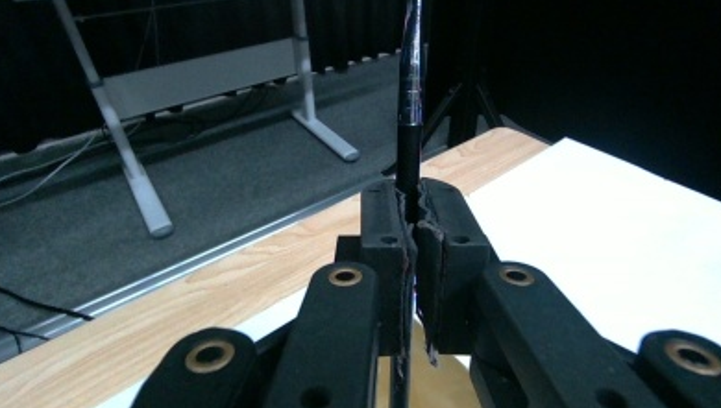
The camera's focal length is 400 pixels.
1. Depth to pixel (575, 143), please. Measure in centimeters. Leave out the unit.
50.8
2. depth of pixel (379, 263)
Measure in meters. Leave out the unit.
0.079
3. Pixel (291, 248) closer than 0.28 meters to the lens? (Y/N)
N
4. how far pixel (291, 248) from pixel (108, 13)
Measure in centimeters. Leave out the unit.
152.0
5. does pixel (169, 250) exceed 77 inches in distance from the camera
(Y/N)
N
